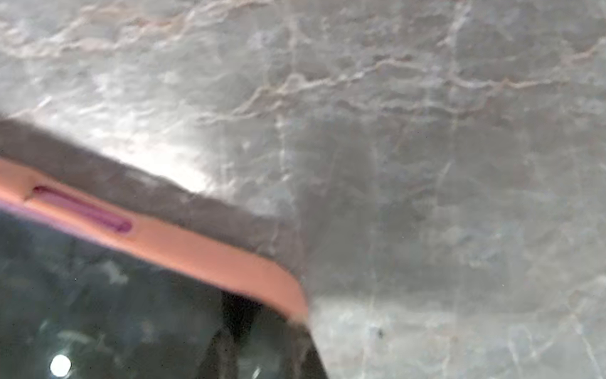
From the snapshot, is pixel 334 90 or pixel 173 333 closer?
pixel 334 90

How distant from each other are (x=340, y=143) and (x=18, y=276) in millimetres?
76

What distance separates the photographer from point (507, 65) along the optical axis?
0.09 metres

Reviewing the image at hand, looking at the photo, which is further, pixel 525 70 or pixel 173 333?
pixel 173 333

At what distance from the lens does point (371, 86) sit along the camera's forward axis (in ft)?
0.29

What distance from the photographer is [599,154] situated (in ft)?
0.31

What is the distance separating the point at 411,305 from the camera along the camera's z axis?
113 mm

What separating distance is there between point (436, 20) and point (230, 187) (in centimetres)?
5.0

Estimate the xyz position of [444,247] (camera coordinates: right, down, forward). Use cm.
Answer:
(2.8, 1.0, 10.6)

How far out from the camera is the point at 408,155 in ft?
0.32

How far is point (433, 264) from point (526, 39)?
4.6 cm

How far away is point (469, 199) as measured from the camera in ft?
0.33

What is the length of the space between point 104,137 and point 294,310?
2.02 inches

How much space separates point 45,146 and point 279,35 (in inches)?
2.17

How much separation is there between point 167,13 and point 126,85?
0.02 metres

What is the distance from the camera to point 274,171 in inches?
3.90

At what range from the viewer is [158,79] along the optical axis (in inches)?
3.56

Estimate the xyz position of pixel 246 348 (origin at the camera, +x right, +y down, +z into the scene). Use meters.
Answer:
(-0.012, 0.030, 0.109)

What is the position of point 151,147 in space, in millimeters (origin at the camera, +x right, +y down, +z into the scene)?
(-31, -8, 97)

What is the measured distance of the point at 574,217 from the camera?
102 millimetres

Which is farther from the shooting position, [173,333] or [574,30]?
[173,333]
